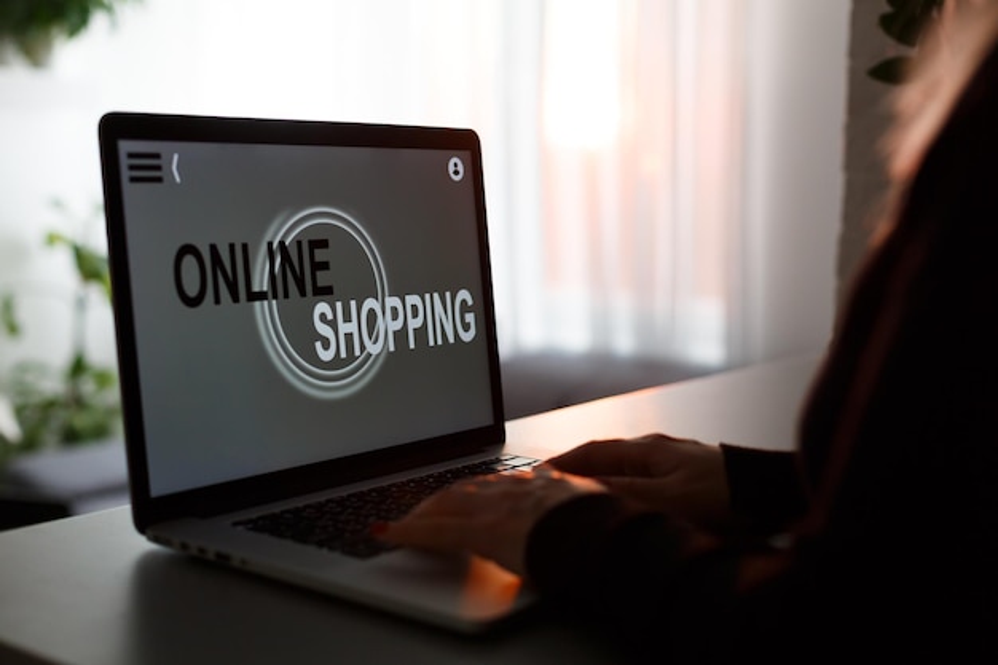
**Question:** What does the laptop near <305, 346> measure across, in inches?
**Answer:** 13 inches

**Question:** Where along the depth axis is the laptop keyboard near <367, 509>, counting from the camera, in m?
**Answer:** 1.04 meters

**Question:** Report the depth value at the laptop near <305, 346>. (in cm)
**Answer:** 113 centimeters

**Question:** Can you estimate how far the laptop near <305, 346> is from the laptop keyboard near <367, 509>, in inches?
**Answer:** 5 inches

